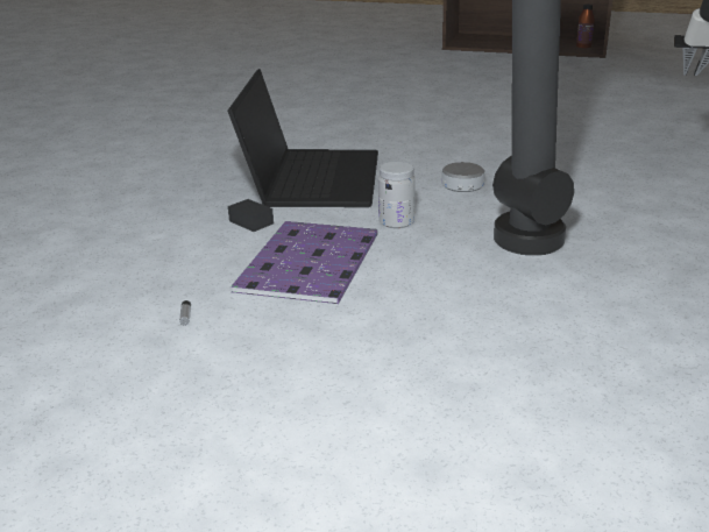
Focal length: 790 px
d_depth(the laptop at (x=297, y=167), the book at (x=306, y=262)) (m) = 0.39
the surface at (x=330, y=250) distance from lens (m) = 1.32
depth reading for the can at (x=462, y=177) (m) = 1.54
